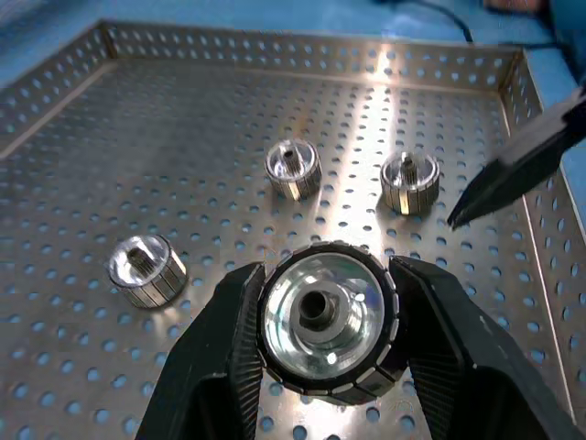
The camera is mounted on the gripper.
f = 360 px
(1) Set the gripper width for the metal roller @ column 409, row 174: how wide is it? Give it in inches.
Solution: 1.3 inches
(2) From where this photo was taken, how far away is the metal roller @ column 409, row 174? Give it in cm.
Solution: 22.6 centimeters
